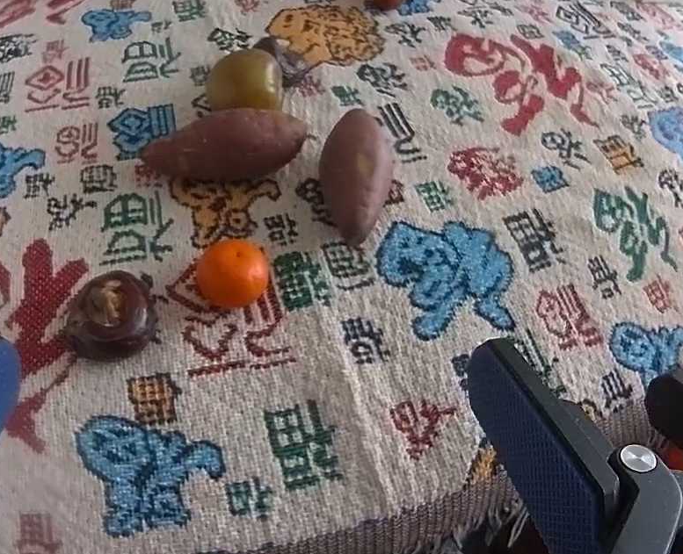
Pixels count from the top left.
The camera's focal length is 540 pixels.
Q: distance between the tangerine at column 231, row 274 and pixel column 87, row 423 in cm?
=> It comes to 9.5 centimeters.
Q: distance between pixel column 168, row 112 and pixel column 545, row 89 in cm?
=> It comes to 28.3 centimeters.
Q: distance between pixel column 59, row 268 and pixel column 280, row 379 in cm?
=> It comes to 12.8 centimeters.
Q: distance between pixel column 667, row 258 and pixel column 323, row 484 in cm?
=> It comes to 24.8 centimeters.
Quick one: depth of the tangerine at column 231, row 274 in cm?
=> Close to 24.1 centimeters.
pixel column 323, row 484 or pixel column 545, row 89 nearer to camera
=> Pixel column 323, row 484 is nearer the lens.
What's the camera's distance to pixel column 168, row 112 in cm?
=> About 32.7 centimeters from the camera.
